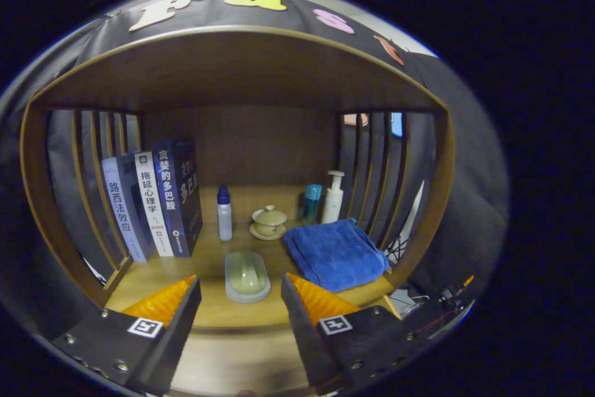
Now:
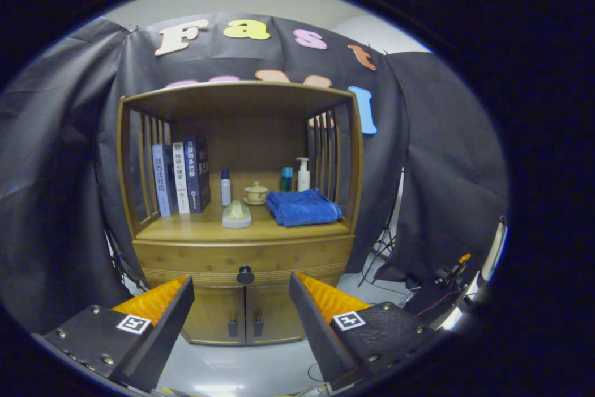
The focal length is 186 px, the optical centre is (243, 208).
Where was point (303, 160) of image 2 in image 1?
[336, 175]
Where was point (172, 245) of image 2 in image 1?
hidden
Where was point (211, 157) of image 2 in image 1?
[201, 166]
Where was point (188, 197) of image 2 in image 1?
[169, 237]
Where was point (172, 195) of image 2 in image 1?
[146, 234]
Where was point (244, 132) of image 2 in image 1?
[251, 127]
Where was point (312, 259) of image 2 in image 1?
hidden
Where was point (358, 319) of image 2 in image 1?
on the gripper
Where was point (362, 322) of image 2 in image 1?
on the gripper
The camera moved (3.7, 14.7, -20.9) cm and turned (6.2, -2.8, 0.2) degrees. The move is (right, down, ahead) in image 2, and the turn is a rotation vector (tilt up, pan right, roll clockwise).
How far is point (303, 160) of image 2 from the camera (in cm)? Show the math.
Match in image 1: (336, 175)
Lens distortion: too large to triangulate
Depth by eye ~ 61.4 cm
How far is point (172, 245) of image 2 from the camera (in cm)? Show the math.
Match in image 1: hidden, so can't triangulate
Depth by eye ~ 37.9 cm
